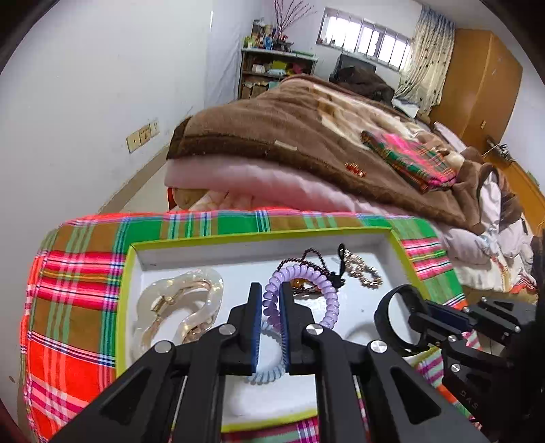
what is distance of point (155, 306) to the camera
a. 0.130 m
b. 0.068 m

a

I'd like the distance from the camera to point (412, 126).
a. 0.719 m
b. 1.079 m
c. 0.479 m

b

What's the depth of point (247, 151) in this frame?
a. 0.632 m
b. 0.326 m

b

